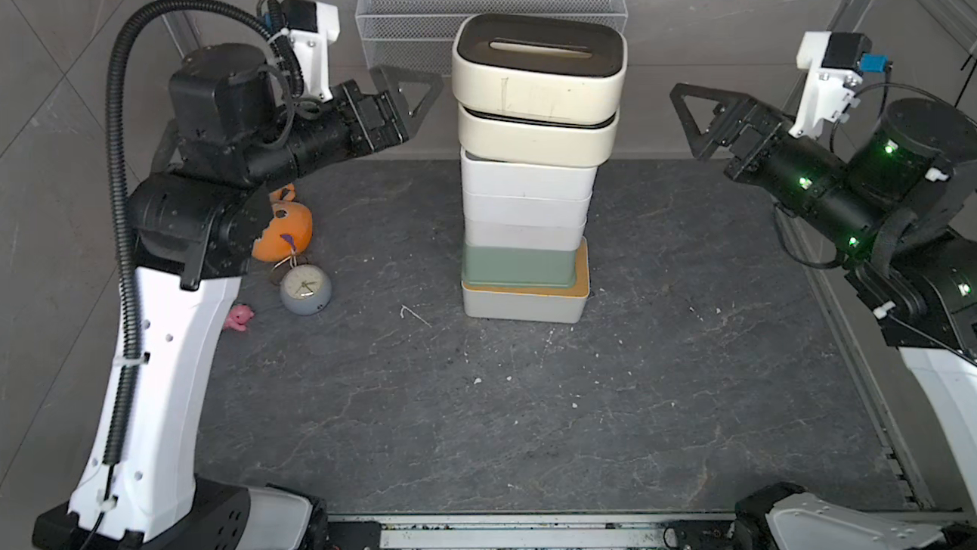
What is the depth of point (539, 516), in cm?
78.3
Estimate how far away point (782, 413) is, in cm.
87.9
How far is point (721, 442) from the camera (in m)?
0.848
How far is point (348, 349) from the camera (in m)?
0.946
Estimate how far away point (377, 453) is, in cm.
83.8
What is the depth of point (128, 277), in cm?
36.7
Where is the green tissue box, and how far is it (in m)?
(482, 265), 0.885 m
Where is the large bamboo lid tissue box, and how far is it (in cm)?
(537, 304), 96.1 cm
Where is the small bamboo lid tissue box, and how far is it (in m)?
(499, 234), 0.827 m
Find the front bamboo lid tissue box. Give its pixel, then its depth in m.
(483, 211), 0.781 m
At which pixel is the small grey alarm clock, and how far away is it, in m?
(305, 288), 0.969 m
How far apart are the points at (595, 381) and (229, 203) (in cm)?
70.4
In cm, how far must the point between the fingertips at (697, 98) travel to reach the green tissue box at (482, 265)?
44.4
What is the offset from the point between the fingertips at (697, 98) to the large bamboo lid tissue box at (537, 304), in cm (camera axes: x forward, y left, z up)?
40.7, 12.0, -28.0
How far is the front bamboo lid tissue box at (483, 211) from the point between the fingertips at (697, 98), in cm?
33.2
